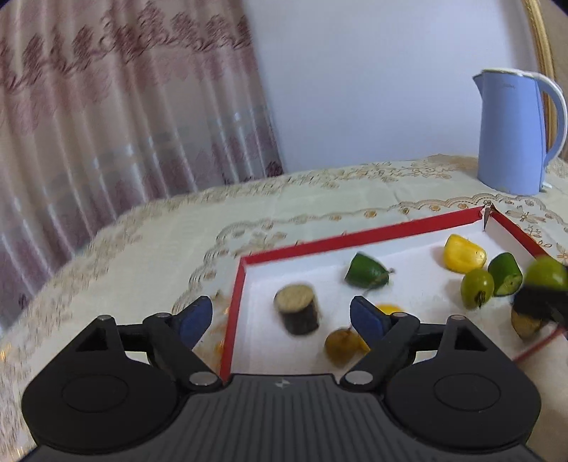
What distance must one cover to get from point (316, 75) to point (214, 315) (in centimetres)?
116.1

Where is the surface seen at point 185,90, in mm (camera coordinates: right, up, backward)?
(-367, 556, -856)

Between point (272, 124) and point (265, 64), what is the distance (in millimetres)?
321

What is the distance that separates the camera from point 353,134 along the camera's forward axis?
3.753 feet

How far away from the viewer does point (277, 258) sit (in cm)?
28.6

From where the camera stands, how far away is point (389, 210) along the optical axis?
1.232 ft

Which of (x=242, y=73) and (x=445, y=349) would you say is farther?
(x=242, y=73)

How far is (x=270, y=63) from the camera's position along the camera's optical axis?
1088 mm

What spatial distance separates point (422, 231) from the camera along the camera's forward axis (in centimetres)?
27.6

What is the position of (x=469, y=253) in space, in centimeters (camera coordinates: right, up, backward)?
(19.0, -1.7, -22.0)

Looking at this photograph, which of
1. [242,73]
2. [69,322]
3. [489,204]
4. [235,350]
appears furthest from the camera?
[242,73]

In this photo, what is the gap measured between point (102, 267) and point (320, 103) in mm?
1108

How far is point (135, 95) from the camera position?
0.749 meters

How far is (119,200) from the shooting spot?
787mm

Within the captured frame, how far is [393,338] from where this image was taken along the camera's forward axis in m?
0.077

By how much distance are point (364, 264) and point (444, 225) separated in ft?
0.421

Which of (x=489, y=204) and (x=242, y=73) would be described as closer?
(x=489, y=204)

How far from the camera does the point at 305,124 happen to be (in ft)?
3.952

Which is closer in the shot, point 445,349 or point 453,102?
point 445,349

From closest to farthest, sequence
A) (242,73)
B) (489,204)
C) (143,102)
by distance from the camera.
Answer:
1. (489,204)
2. (143,102)
3. (242,73)

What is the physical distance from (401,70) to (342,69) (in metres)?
0.270

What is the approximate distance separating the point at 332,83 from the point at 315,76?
8.7 cm

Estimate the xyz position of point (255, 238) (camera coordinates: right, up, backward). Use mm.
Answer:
(-38, -3, -384)
